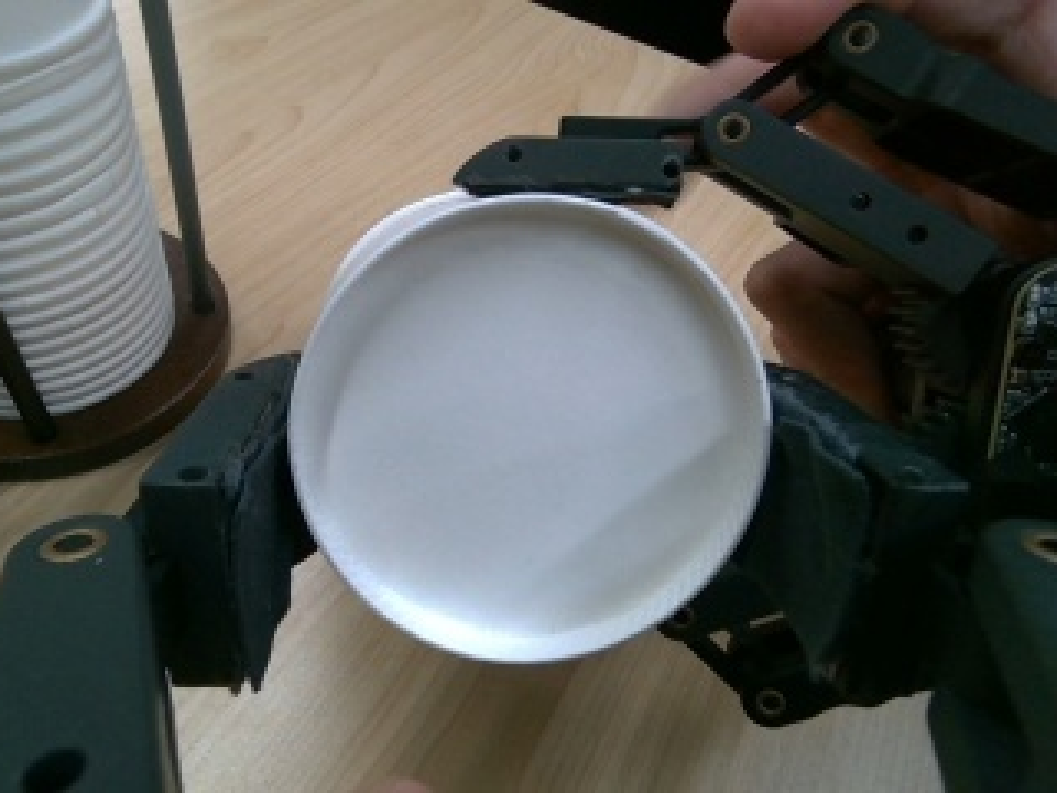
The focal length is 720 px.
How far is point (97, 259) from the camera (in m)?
0.178
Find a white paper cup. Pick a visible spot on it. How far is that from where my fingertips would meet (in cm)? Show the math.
Where the fingertips would meet: pixel (500, 444), depth ≈ 11.4 cm
White paper cup: pixel (530, 421), depth ≈ 8.8 cm
Forward = object depth − fingertip depth = 8.8 − 11.4 = -2.6 cm
Right of the fingertips ≈ 0.2 cm
Down from the fingertips ≈ -0.4 cm
Total distance = √(forward² + right² + down²) = √((-2.6)² + 0.2² + (-0.4)²) = 2.6 cm
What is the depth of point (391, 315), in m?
0.087
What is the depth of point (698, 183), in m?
0.350
